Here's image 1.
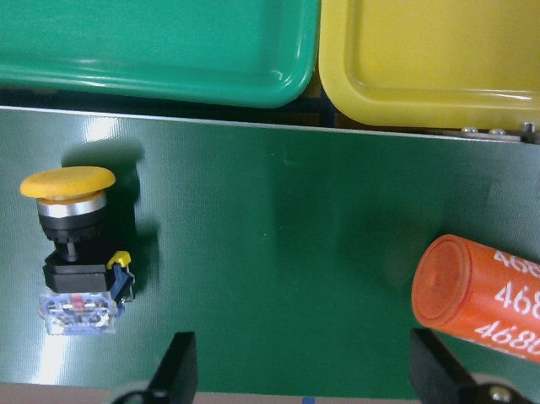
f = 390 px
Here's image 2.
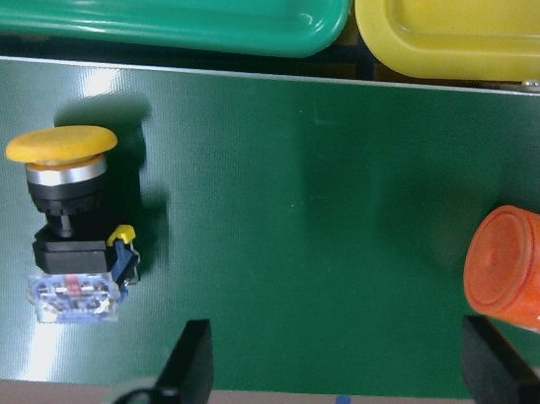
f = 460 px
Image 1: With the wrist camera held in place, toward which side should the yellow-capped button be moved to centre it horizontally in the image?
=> right
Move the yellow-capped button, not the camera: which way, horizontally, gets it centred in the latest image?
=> right
